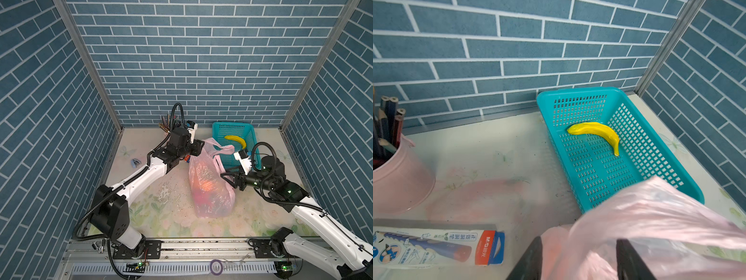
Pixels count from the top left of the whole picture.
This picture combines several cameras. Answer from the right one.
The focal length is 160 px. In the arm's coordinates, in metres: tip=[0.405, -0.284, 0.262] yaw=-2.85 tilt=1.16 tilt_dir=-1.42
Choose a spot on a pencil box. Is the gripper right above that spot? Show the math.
Pencil box: pixel (429, 244)
Where the gripper would land: (533, 273)
Offset right in the picture ≈ -0.166 m
Offset up in the picture ≈ 0.033 m
Picture right, in the arm's axes = (cos(yaw), sin(yaw)) = (cos(-2.85), sin(-2.85)) = (-0.958, -0.287)
Picture up, in the arm's axes = (-sin(yaw), cos(yaw)) = (0.287, -0.958)
Move = offset right · picture right + offset up · picture up = -0.166 · (-0.958, -0.287) + 0.033 · (0.287, -0.958) = (0.168, 0.016) m
Goal = tip + move = (0.405, -0.284) + (0.168, 0.016) = (0.573, -0.268) m
Length of the move = √(0.168² + 0.016²) = 0.169 m
Lined up (within 0.02 m)? 0.169 ≥ 0.02, so no
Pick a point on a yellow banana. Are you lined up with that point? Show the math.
Yellow banana: pixel (595, 129)
Where the gripper would land: (533, 273)
Offset right in the picture ≈ 0.125 m
Offset up in the picture ≈ 0.316 m
Picture right, in the arm's axes = (cos(yaw), sin(yaw)) = (cos(-2.85), sin(-2.85)) = (-0.958, -0.287)
Picture up, in the arm's axes = (-sin(yaw), cos(yaw)) = (0.287, -0.958)
Move = offset right · picture right + offset up · picture up = 0.125 · (-0.958, -0.287) + 0.316 · (0.287, -0.958) = (-0.029, -0.339) m
Goal = tip + move = (0.405, -0.284) + (-0.029, -0.339) = (0.376, -0.623) m
Length of the move = √((-0.029)² + (-0.339)²) = 0.340 m
Lined up (within 0.02 m)? 0.340 ≥ 0.02, so no
